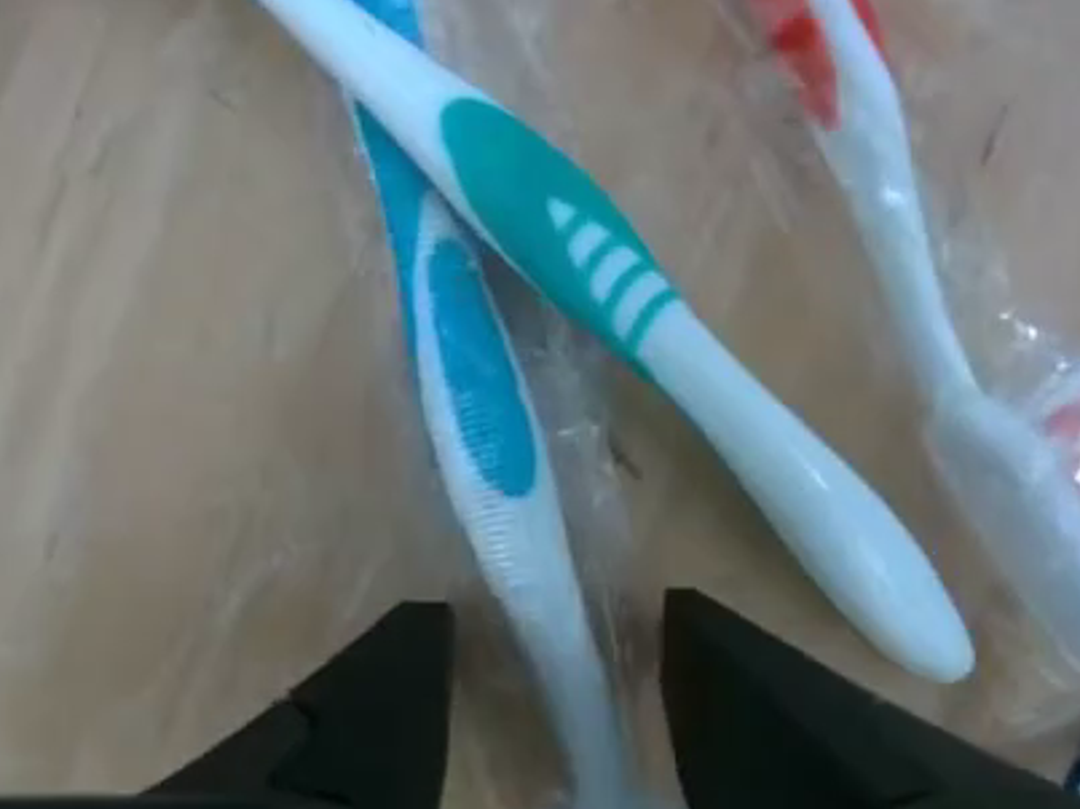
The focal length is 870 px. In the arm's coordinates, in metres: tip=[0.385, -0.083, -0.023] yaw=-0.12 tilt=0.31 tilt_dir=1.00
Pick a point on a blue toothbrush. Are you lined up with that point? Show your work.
Blue toothbrush: pixel (475, 435)
Where the gripper would land: (548, 618)
Error right in the image ≈ -0.013 m
Error up in the image ≈ 0.024 m
Image right, in the arm's axes = (cos(yaw), sin(yaw)) = (cos(-0.12), sin(-0.12)) = (0.993, -0.120)
Image up, in the arm's axes = (-sin(yaw), cos(yaw)) = (0.120, 0.993)
Move = error right × image right + error up × image up = -0.013 × (0.993, -0.120) + 0.024 × (0.120, 0.993) = (-0.010, 0.025) m
Target = tip + move = (0.385, -0.083) + (-0.010, 0.025) = (0.375, -0.058) m
Length of the move = √((-0.010)² + 0.025²) = 0.027 m
Lined up (within 0.02 m)? 0.027 ≥ 0.02, so no
